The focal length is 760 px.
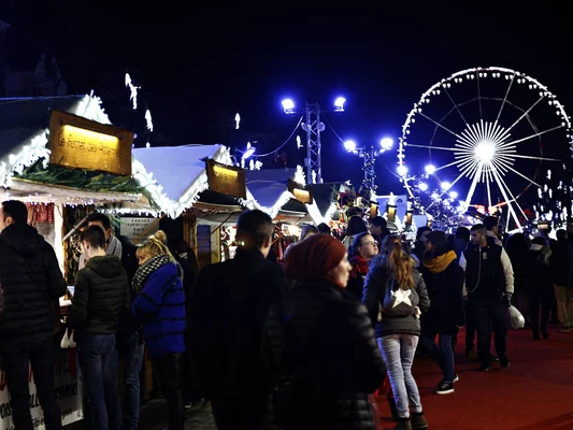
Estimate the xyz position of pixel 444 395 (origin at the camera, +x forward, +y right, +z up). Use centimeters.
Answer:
(860, 180, -205)

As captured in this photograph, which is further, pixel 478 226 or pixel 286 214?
pixel 286 214

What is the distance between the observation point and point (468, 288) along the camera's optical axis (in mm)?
10361

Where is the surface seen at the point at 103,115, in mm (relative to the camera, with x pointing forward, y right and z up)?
(7186, -1739, 946)

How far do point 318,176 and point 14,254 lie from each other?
1879 cm

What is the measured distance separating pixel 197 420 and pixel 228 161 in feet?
13.9

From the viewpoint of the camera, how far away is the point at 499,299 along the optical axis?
33.5ft

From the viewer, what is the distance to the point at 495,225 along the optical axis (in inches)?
462

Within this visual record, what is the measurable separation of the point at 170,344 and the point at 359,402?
3325 mm

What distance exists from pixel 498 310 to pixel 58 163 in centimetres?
643

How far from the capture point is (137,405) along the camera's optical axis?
21.6 ft

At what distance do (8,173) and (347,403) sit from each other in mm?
3704

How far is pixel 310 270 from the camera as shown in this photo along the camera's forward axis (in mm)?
3537

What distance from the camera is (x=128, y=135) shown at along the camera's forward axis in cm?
728

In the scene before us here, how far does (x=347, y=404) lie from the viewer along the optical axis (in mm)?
3352

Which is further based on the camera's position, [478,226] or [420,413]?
[478,226]

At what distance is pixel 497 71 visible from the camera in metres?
31.5

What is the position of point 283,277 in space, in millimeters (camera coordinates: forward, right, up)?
(3885, -17, -323)

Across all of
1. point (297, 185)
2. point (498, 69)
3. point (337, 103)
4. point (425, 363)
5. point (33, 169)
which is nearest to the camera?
point (33, 169)

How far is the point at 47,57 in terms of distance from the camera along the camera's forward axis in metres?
39.5

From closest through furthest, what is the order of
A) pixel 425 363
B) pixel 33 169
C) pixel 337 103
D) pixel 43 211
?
pixel 33 169 → pixel 43 211 → pixel 425 363 → pixel 337 103

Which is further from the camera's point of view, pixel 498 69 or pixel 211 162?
pixel 498 69

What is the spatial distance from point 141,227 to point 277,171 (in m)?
4.03
